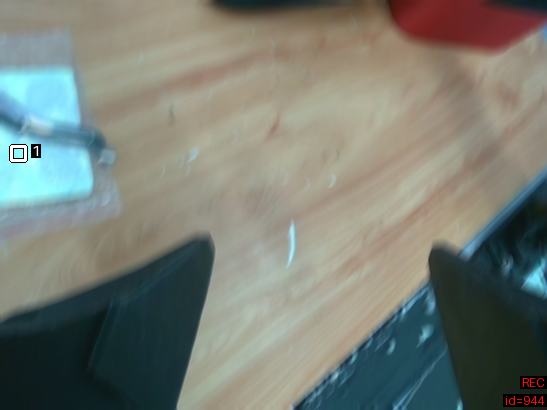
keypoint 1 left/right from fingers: 19.1 cm left.
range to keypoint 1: 23.8 cm.
